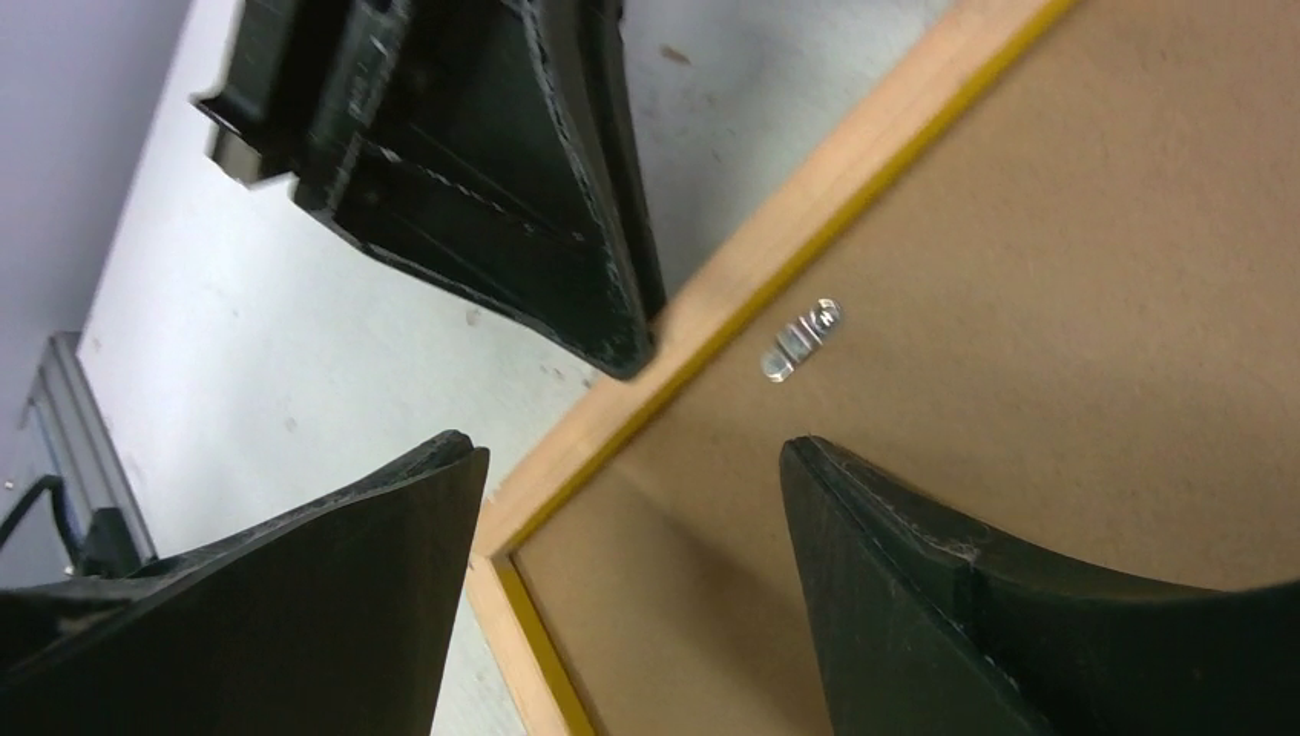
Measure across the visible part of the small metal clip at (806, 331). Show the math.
Actual span: about 2.3 cm
Edges: (764, 374), (836, 302)
Span in the image = sqrt((836 - 764)^2 + (374 - 302)^2) = 102 px
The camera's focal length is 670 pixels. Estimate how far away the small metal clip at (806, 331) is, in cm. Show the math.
Distance from the camera = focal length * actual span / span in the image = 670 * 2.3 / 102 = 15.1 cm
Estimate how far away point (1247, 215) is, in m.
0.113
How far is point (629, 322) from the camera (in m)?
0.156
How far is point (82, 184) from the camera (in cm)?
46.8
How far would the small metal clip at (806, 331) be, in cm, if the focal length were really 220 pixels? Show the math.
Distance from the camera = focal length * actual span / span in the image = 220 * 2.3 / 102 = 5.0 cm
